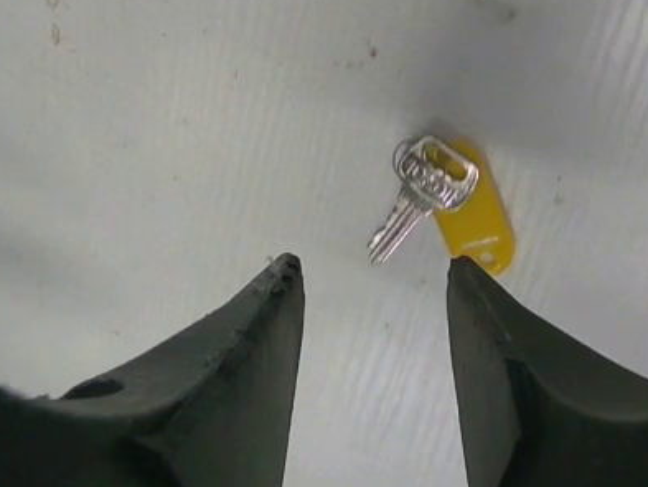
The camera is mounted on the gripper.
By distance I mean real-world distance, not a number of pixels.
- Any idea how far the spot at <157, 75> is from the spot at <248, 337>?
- Roughly 15.2 centimetres.
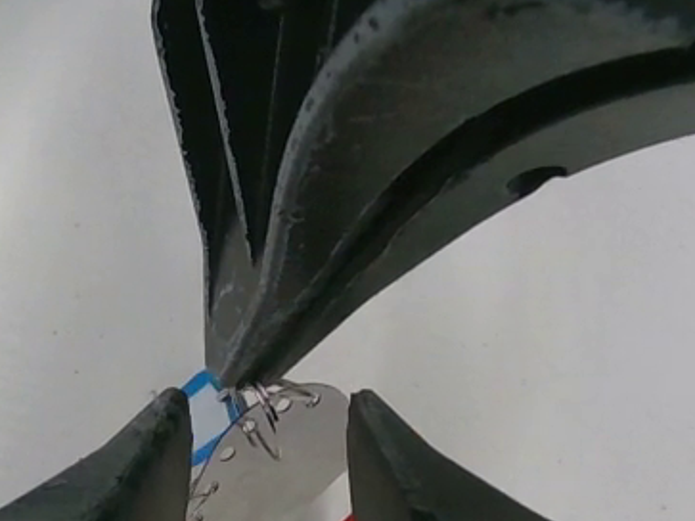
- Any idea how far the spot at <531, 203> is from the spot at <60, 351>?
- Roughly 27.8 centimetres.
